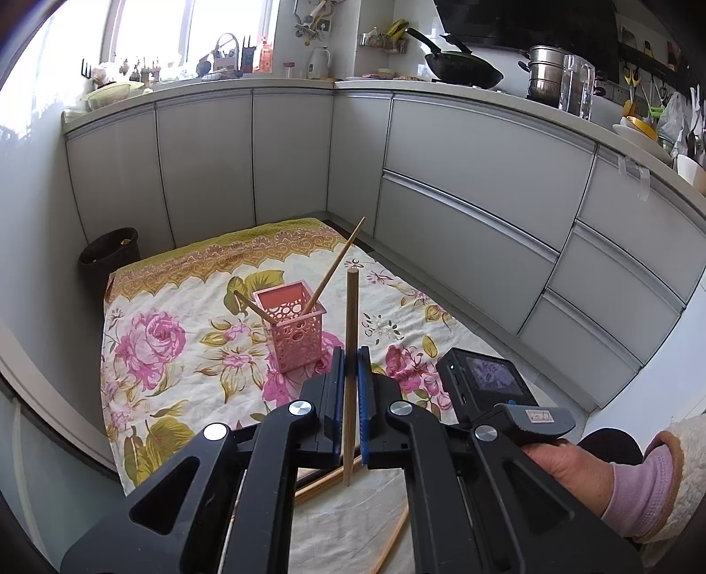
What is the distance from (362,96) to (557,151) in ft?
2.632

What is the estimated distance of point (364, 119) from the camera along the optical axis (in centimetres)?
98.7

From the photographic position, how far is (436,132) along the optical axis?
766mm

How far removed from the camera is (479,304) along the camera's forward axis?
0.879 m

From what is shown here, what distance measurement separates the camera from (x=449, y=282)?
0.961m

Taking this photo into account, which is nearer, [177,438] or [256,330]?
[177,438]

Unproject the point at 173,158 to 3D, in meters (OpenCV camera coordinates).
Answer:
(-0.698, -0.507, 0.800)

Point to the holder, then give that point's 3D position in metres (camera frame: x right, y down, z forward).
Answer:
[297, 349], at (-0.076, 0.082, 0.362)

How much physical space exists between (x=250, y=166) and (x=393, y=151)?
0.606 m

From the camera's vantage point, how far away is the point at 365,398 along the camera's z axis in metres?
0.088

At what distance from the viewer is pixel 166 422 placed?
0.270 meters

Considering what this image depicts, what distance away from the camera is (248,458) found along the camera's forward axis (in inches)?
2.58

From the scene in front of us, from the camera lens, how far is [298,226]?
728 mm

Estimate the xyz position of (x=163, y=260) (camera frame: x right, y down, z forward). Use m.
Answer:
(-0.463, -0.071, 0.549)

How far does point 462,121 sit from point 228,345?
2.817 feet

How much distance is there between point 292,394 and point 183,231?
996 millimetres

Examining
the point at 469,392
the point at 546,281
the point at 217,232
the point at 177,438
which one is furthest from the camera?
the point at 217,232

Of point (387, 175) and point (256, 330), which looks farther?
point (387, 175)
